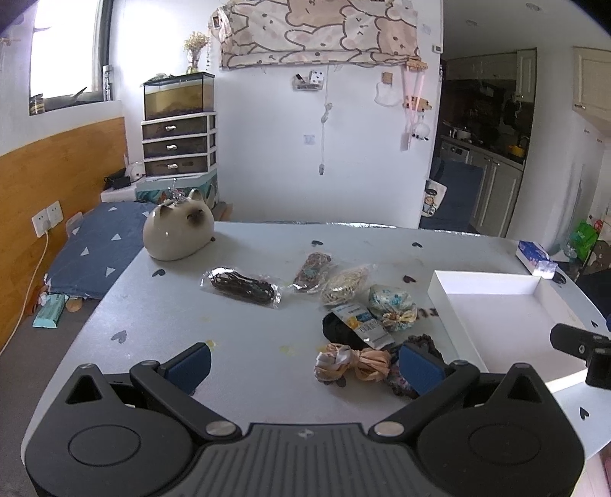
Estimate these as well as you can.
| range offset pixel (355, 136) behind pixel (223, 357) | 944 millimetres |
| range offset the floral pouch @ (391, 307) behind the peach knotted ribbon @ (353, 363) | 65 millimetres |
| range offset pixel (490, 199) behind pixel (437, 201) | 658 millimetres |
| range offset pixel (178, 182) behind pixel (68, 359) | 801 millimetres |
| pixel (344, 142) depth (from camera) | 1339 millimetres |
